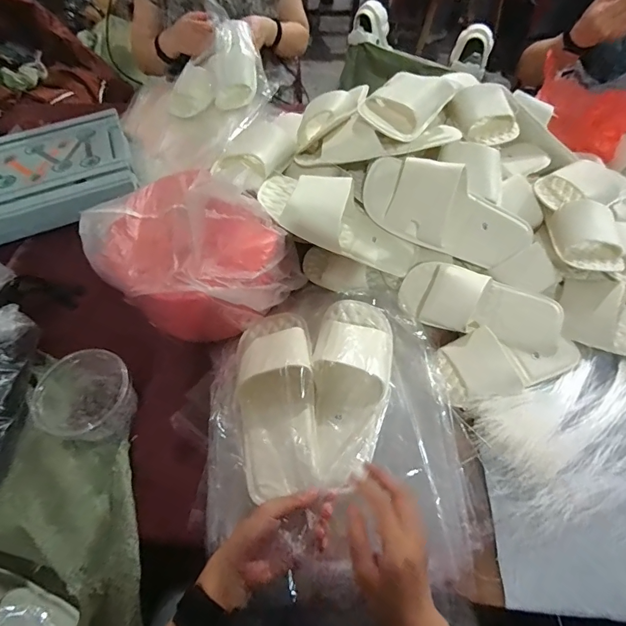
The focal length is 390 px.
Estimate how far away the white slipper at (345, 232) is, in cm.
60.7
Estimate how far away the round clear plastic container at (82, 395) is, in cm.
50.9
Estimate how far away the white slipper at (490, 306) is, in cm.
58.3
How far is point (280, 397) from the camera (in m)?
0.488
